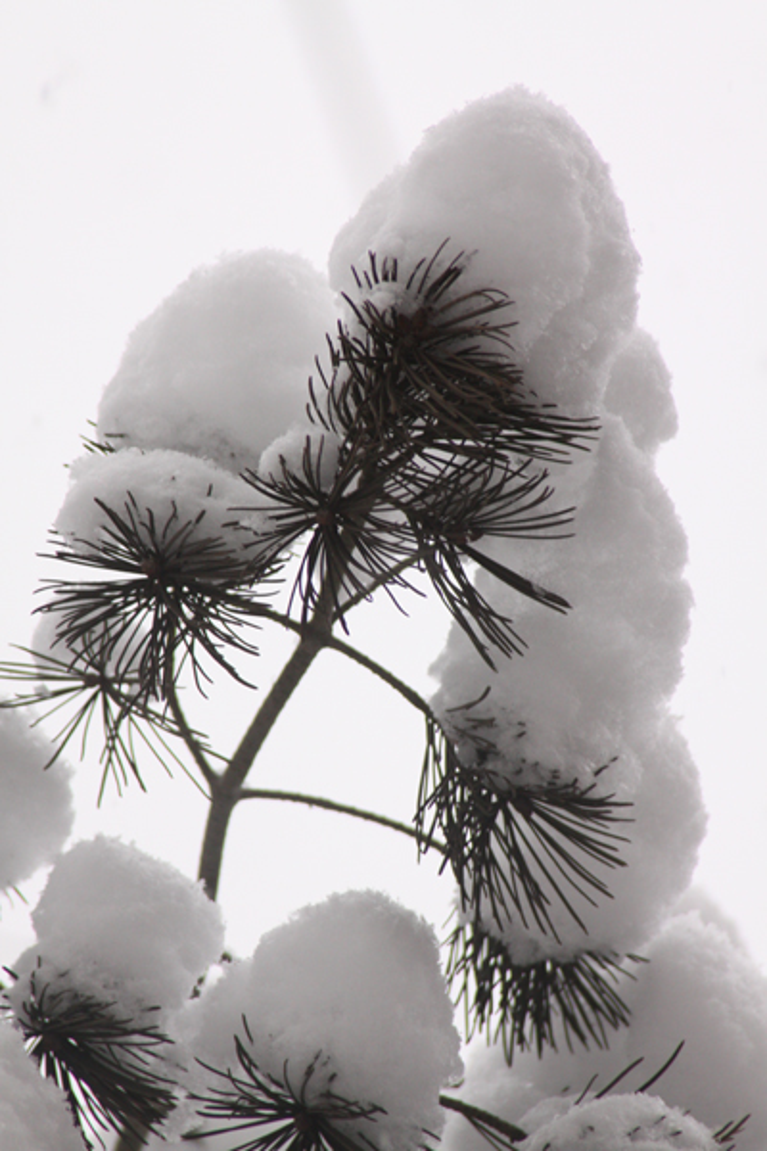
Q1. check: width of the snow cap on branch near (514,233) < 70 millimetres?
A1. no

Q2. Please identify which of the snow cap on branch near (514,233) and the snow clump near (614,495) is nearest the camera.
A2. the snow cap on branch

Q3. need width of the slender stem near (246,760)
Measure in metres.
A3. about 0.010 metres

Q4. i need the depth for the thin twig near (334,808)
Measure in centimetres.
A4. about 59.4 centimetres

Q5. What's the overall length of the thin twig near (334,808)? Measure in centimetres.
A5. about 10.8 centimetres

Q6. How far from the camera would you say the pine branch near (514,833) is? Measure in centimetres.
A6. about 58.3 centimetres

